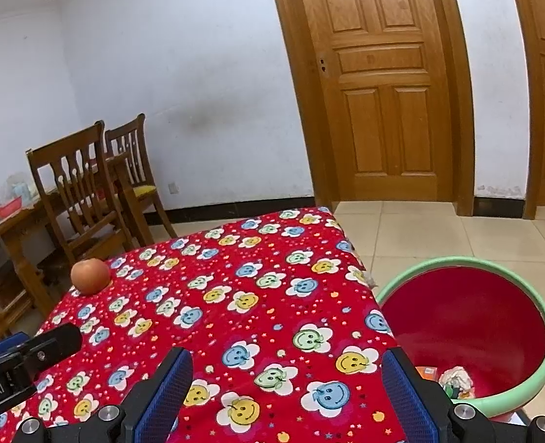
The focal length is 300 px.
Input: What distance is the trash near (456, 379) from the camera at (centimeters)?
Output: Around 38.7 cm.
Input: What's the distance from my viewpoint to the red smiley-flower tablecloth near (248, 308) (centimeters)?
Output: Roughly 34.2 cm from the viewpoint.
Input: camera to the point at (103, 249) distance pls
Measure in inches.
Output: Approximately 48.7 in.
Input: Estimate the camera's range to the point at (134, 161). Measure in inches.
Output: About 72.1 in from the camera.
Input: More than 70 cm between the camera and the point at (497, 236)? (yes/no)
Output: yes
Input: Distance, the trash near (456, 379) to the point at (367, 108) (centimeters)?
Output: Estimated: 166.0 cm.
